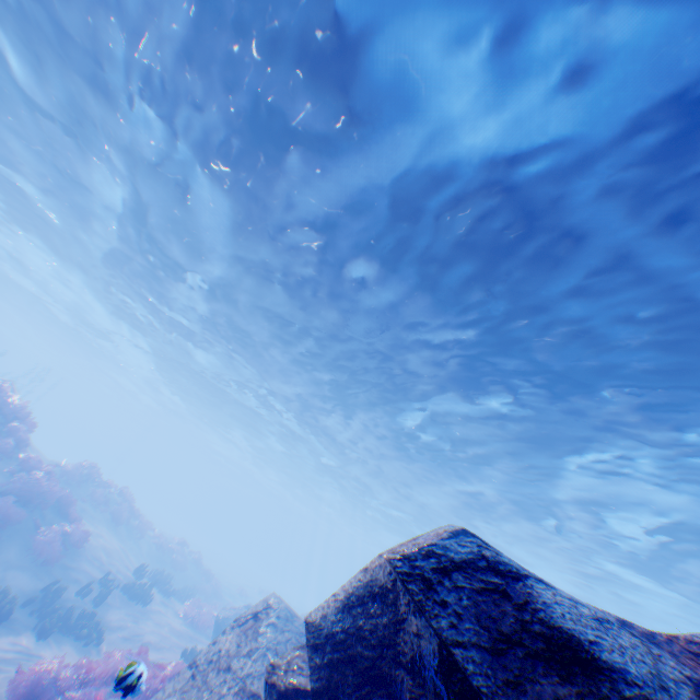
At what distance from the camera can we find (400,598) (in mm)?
2975

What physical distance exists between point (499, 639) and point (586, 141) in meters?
8.17

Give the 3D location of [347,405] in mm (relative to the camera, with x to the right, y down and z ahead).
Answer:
(-167, 3383, 21438)

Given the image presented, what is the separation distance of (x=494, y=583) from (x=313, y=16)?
978 centimetres

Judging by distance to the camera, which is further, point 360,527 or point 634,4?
point 360,527

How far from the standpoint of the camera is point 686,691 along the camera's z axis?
1927mm

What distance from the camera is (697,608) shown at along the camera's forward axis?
20969 mm

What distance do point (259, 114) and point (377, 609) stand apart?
35.8 feet

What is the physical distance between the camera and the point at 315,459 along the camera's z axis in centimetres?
3572

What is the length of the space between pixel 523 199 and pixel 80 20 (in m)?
12.7

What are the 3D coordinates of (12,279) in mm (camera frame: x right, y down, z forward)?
(-34134, -7137, 35406)

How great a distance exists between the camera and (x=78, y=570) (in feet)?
47.4

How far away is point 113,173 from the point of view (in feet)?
46.6

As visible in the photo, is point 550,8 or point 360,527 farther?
point 360,527

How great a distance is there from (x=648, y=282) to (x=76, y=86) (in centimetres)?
1780

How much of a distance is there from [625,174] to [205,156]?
11362 millimetres

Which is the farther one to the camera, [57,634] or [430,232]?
[57,634]

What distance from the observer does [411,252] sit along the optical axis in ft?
34.4

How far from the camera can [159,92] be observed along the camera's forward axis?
10.2 m

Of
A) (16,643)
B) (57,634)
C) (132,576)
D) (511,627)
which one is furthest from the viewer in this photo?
(132,576)

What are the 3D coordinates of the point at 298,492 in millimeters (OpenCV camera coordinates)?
(-8716, 23946, 58719)

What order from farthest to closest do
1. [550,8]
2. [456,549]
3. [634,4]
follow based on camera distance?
1. [550,8]
2. [634,4]
3. [456,549]

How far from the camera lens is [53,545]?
1367cm
